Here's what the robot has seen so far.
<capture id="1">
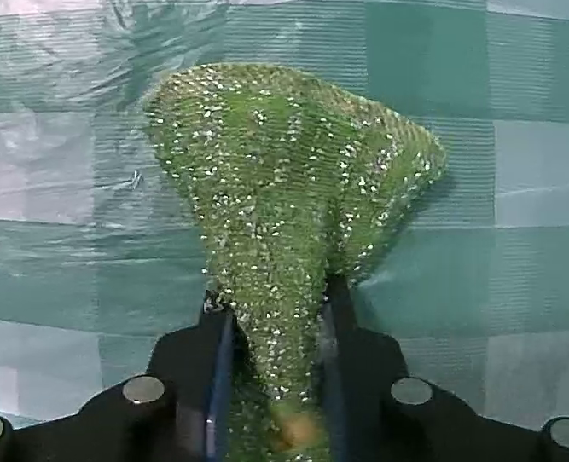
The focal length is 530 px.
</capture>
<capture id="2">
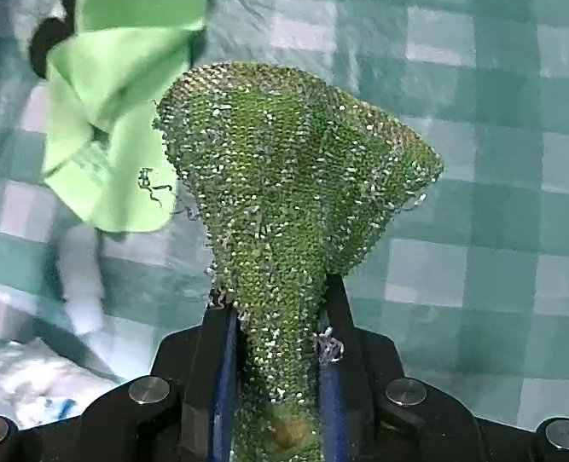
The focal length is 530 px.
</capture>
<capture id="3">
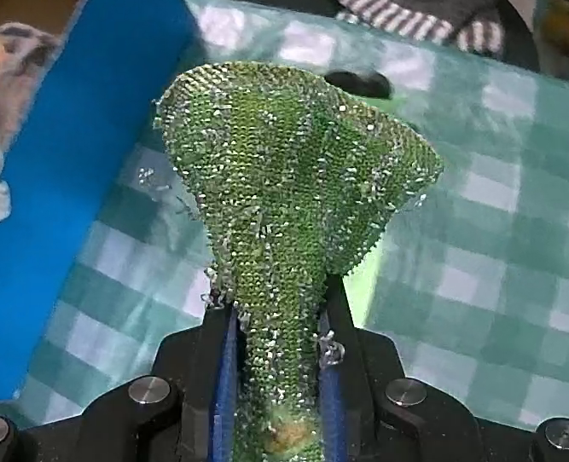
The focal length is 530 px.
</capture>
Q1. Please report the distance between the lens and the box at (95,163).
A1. About 318 millimeters

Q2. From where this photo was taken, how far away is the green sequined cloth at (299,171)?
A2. About 111 millimeters

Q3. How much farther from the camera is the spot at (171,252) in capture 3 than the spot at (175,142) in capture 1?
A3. 215 millimeters

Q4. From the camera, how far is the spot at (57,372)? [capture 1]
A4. About 137 millimeters

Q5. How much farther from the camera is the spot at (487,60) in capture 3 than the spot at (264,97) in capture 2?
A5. 208 millimeters

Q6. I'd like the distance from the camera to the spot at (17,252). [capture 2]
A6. About 266 millimeters

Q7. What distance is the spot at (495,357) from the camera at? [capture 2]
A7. About 225 millimeters

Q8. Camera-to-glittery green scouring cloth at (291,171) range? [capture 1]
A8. About 115 millimeters

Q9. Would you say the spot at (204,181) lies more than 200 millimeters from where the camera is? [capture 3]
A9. No

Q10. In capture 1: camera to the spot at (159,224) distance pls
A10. About 133 millimeters

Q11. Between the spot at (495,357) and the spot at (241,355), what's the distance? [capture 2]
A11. About 160 millimeters

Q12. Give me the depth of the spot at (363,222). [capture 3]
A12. About 119 millimeters

